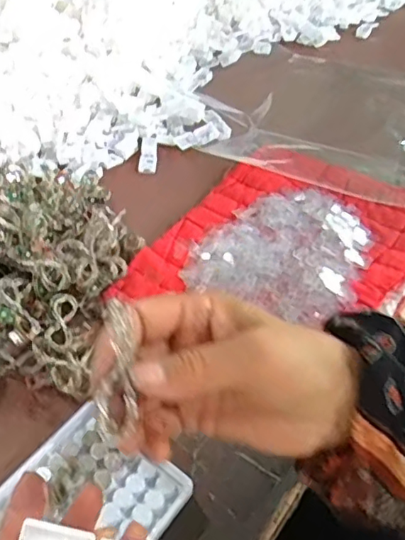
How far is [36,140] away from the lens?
2.004ft

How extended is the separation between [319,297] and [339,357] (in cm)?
21.8

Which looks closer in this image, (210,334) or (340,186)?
(210,334)

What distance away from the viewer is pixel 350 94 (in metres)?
0.770

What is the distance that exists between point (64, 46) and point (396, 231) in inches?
17.67

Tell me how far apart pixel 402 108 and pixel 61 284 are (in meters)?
0.519

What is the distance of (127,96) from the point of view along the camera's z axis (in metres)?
0.679

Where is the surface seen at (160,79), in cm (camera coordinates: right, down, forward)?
(-5.5, -25.3, 71.8)

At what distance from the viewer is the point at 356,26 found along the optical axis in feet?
3.019

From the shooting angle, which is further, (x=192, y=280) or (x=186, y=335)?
(x=192, y=280)

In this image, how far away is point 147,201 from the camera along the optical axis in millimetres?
585

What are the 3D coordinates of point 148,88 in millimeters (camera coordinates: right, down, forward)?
(-69, -234, 698)

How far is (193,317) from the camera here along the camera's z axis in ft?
0.917

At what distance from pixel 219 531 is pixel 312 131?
1.831 feet

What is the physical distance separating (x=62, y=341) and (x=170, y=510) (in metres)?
0.158

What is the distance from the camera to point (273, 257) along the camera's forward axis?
1.702 feet

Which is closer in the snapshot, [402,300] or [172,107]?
[402,300]

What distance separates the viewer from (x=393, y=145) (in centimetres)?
70.2

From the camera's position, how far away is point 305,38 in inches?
33.56

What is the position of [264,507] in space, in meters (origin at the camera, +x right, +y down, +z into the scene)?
(0.040, 0.154, 0.381)

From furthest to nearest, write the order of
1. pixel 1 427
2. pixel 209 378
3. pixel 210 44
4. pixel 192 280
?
1. pixel 210 44
2. pixel 192 280
3. pixel 1 427
4. pixel 209 378

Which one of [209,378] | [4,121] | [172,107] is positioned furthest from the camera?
[172,107]

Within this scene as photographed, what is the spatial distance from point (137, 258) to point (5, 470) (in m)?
0.210
